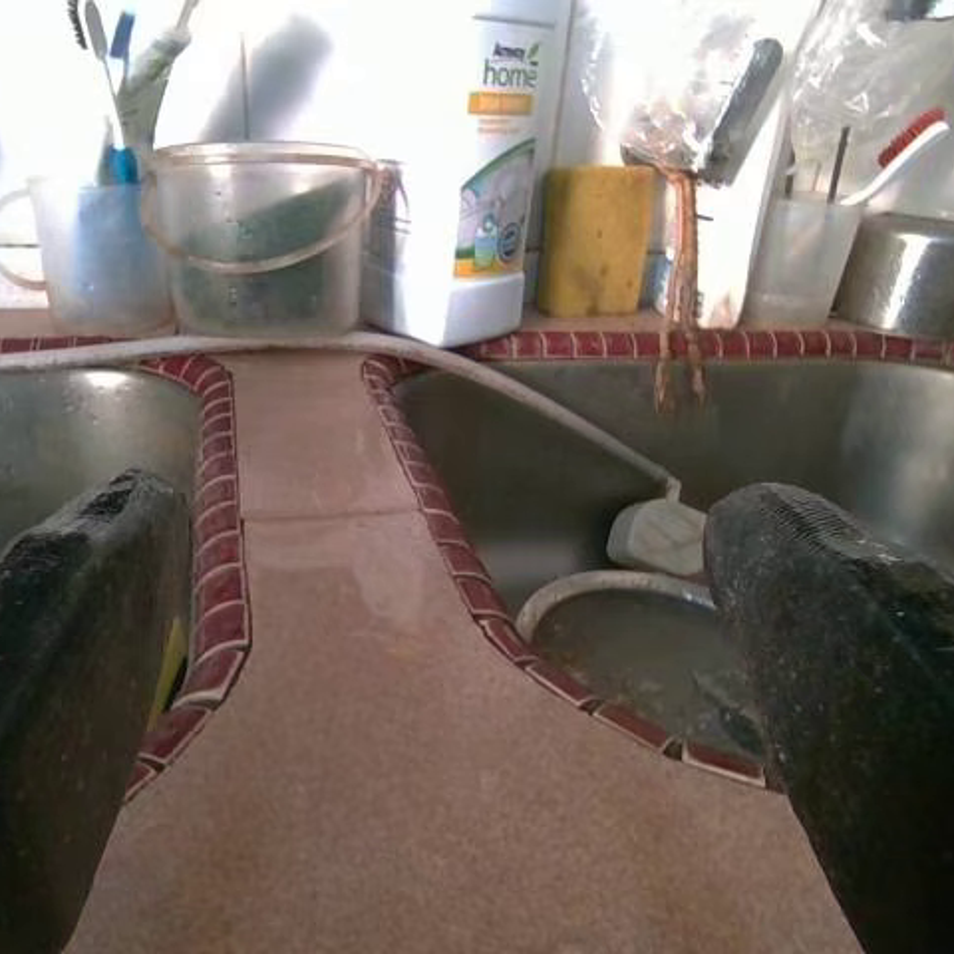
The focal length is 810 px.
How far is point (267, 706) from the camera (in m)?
0.187
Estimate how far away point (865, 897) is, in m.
0.072
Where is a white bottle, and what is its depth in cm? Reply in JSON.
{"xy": [444, 279], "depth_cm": 41.6}
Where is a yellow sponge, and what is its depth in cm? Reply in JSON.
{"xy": [599, 203], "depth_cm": 47.7}
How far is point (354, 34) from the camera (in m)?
0.448
